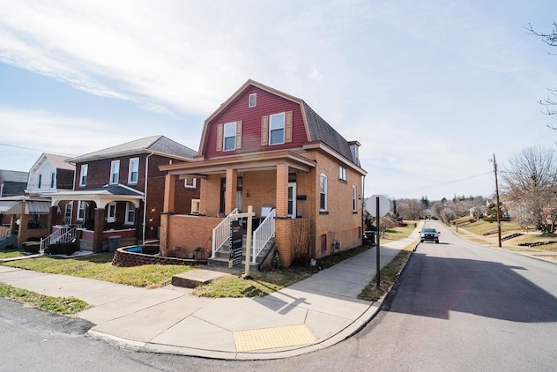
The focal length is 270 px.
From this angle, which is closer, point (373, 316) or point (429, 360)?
point (429, 360)

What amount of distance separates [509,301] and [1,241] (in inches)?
1243

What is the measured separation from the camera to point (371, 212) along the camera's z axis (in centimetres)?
805

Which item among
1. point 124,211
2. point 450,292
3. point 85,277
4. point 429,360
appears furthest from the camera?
point 124,211

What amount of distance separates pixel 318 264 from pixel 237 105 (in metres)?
9.80

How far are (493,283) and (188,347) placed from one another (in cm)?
1052

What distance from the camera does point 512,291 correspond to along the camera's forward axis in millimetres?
8516

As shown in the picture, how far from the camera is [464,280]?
32.9ft

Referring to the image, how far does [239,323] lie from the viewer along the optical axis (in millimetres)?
5272

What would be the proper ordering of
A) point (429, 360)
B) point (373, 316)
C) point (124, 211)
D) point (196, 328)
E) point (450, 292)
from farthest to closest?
point (124, 211) > point (450, 292) > point (373, 316) > point (196, 328) > point (429, 360)

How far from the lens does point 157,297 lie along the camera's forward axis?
7.01 metres

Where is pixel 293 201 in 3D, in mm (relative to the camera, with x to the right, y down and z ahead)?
(725, 723, 12715)

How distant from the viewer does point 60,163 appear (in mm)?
27062

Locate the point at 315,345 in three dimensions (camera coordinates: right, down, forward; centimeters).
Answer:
(62, 267, 451)

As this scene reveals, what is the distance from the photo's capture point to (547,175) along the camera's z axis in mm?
32169

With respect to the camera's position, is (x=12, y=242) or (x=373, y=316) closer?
(x=373, y=316)

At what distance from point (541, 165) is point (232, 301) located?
143ft

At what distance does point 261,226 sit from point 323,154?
5447mm

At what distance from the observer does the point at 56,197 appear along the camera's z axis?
20071 mm

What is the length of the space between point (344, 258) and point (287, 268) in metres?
4.71

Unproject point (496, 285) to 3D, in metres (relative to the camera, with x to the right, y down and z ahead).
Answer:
(7.50, 3.41, 9.31)

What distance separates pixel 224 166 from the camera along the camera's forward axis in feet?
39.2
